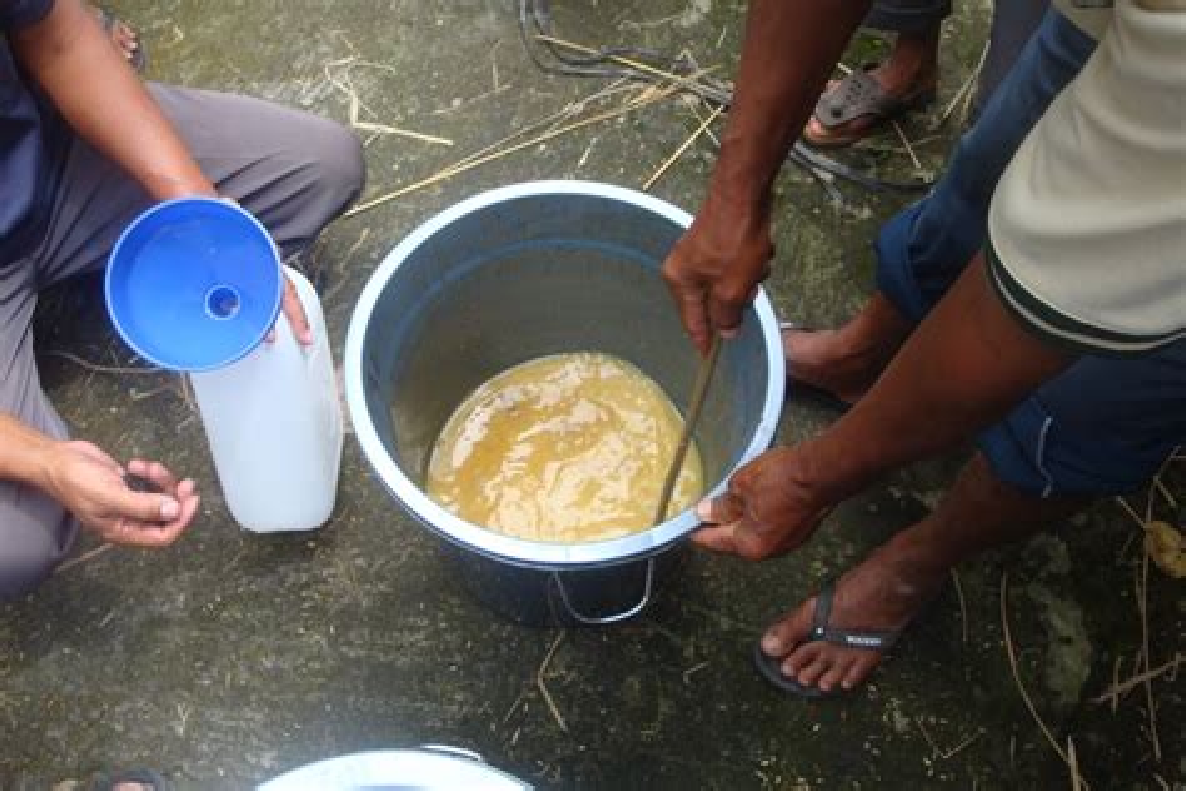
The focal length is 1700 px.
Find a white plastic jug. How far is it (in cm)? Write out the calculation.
Position in the image: (276, 426)
Edges: (271, 531), (286, 269)
Size in pixels = √((286 − 271)² + (531 − 269)²) = 262 px
Physical size ≈ 27.6 cm
Distance from the camera = focal length × physical size / size in pixels = 1700 × 27.6 / 262 = 179.1 cm
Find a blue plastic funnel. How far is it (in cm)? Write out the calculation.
Position in the image: (193, 284)
Edges: (116, 326), (271, 244)
Size in pixels = √((271 − 116)² + (326 − 244)²) = 175 px
Physical size ≈ 17.1 cm
Distance from the camera = focal length × physical size / size in pixels = 1700 × 17.1 / 175 = 166.1 cm
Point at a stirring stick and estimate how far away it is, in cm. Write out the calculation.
Position in the image: (689, 426)
Edges: (656, 524), (719, 336)
Size in pixels = √((719 − 656)² + (524 − 336)²) = 198 px
Physical size ≈ 19.0 cm
Distance from the camera = focal length × physical size / size in pixels = 1700 × 19.0 / 198 = 163.1 cm
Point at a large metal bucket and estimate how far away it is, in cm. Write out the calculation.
Position in the image: (521, 316)
Edges: (476, 196), (636, 612)
Size in pixels = √((636 − 476)² + (612 − 196)²) = 446 px
Physical size ≈ 45.8 cm
Distance from the camera = focal length × physical size / size in pixels = 1700 × 45.8 / 446 = 174.6 cm
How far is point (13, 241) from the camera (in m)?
1.848
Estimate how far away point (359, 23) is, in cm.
229.7
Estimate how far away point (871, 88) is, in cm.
214.8
